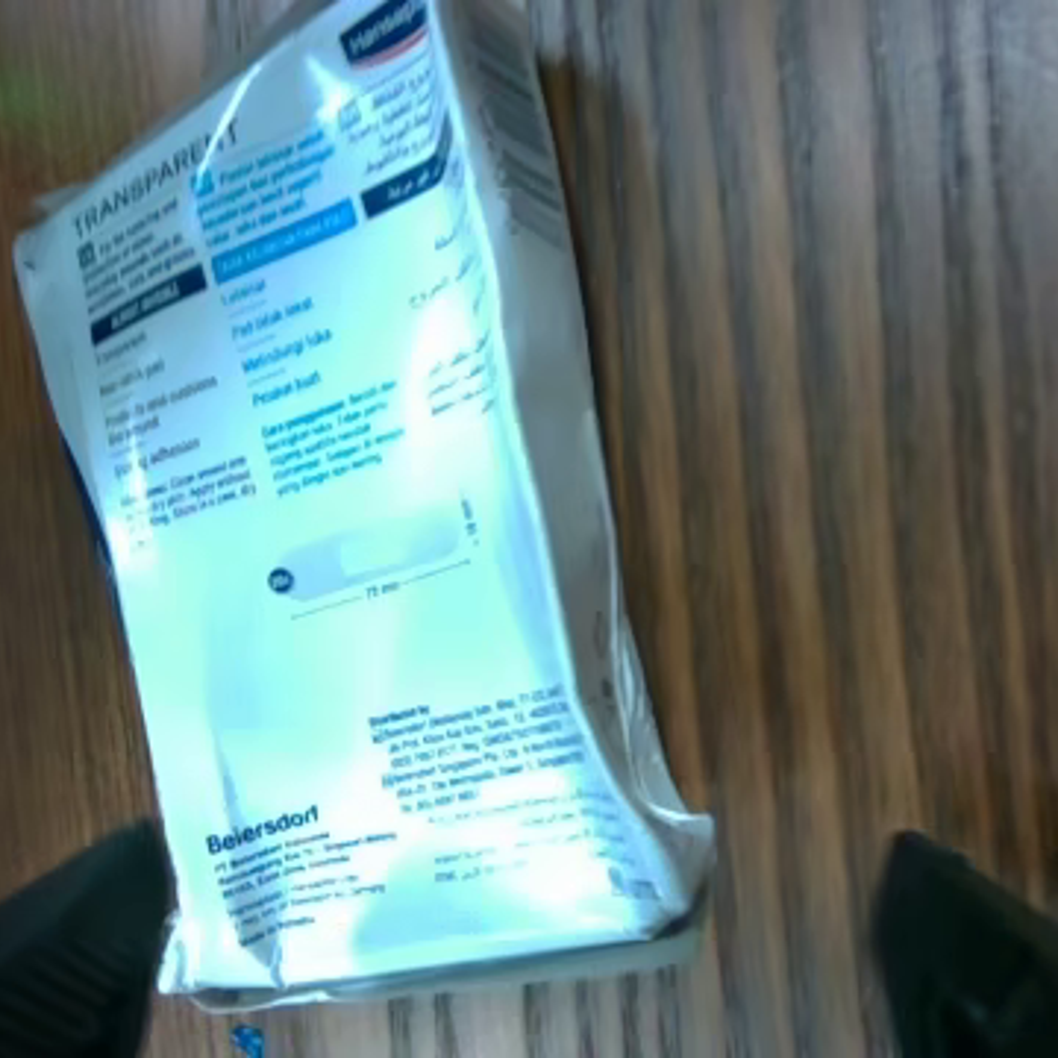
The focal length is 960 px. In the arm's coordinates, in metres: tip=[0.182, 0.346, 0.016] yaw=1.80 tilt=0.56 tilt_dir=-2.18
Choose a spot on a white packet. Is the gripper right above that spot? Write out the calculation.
White packet: at (304, 295)
Spot straight below the gripper: (547, 849)
Gap right in the picture: about -0.033 m
Gap up in the picture: about 0.061 m
Picture right, in the arm's axes = (cos(yaw), sin(yaw)) = (cos(1.80), sin(1.80)) = (-0.227, 0.974)
Picture up, in the arm's axes = (-sin(yaw), cos(yaw)) = (-0.974, -0.227)
Move = gap right * picture right + gap up * picture up = -0.033 * (-0.227, 0.974) + 0.061 * (-0.974, -0.227) = (-0.052, -0.046) m
Target = tip + move = (0.182, 0.346) + (-0.052, -0.046) = (0.130, 0.300) m
Length of the move = sqrt((-0.052)^2 + (-0.046)^2) = 0.069 m
Lined up (within 0.02 m)? 0.069 >= 0.02, so no
